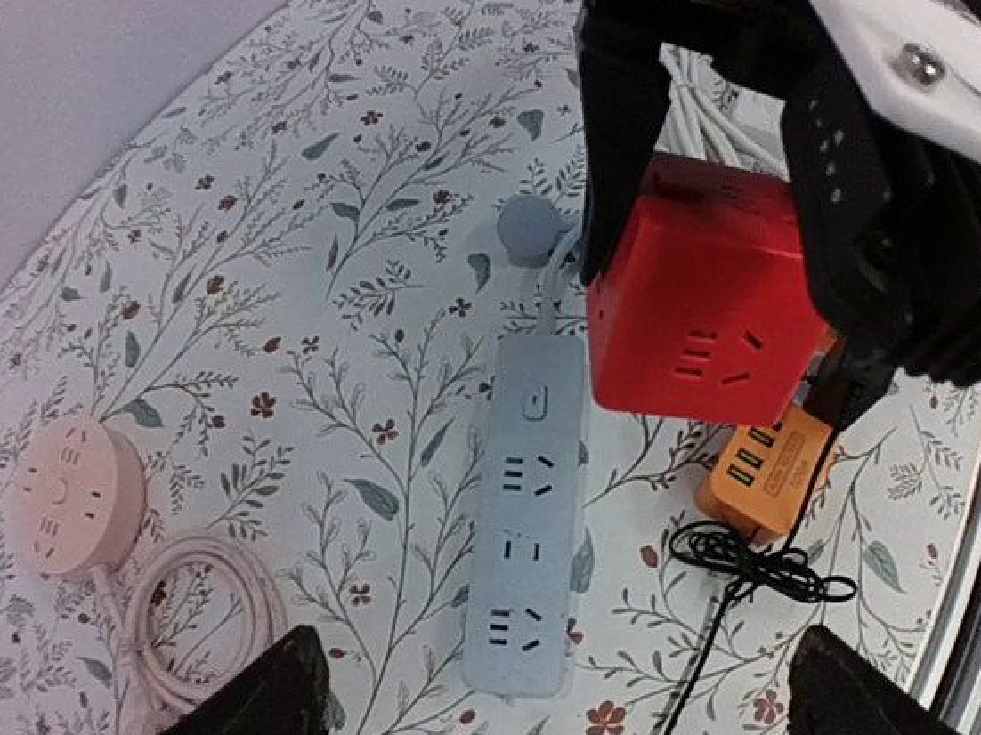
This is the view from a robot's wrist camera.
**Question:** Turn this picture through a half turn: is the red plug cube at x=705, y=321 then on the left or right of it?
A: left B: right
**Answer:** A: left

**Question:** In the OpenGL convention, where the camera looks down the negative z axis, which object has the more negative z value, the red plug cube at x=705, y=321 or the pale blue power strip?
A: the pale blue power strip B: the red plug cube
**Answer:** A: the pale blue power strip

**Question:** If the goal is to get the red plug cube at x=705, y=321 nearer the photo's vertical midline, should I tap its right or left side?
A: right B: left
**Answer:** A: right

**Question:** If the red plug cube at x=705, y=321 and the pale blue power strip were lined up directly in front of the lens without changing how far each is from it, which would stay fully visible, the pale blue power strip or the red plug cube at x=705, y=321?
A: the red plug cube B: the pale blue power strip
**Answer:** A: the red plug cube

